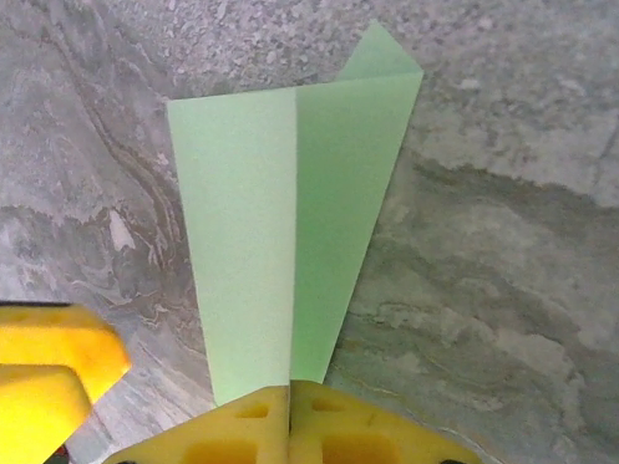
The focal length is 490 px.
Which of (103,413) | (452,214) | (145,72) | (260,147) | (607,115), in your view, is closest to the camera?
(607,115)

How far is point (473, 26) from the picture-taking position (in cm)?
7.7

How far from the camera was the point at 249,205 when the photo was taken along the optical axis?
131 mm

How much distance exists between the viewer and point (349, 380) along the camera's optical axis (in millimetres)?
122

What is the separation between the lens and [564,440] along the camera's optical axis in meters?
0.09

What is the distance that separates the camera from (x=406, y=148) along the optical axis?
92 mm

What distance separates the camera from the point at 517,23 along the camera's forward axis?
0.239ft

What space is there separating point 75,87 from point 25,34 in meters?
0.06

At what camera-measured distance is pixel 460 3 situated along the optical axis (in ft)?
0.26

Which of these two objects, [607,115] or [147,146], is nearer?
[607,115]

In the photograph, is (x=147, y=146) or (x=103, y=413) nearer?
(x=147, y=146)

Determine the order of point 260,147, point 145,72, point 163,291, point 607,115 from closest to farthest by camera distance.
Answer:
1. point 607,115
2. point 260,147
3. point 145,72
4. point 163,291

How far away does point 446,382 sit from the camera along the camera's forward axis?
101mm

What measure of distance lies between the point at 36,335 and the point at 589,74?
16.3 cm

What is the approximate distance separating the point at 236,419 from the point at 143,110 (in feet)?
0.38

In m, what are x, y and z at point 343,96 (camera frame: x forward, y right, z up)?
(0.100, 0.007, 0.028)

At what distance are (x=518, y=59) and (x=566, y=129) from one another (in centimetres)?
1.3

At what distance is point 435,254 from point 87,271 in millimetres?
203

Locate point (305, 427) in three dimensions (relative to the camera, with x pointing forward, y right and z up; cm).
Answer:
(7.3, -0.1, -2.9)

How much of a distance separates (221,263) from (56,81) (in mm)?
126

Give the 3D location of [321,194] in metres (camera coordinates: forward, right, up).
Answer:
(0.112, 0.003, 0.009)

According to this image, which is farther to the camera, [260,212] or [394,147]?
[260,212]

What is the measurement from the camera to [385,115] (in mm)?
93
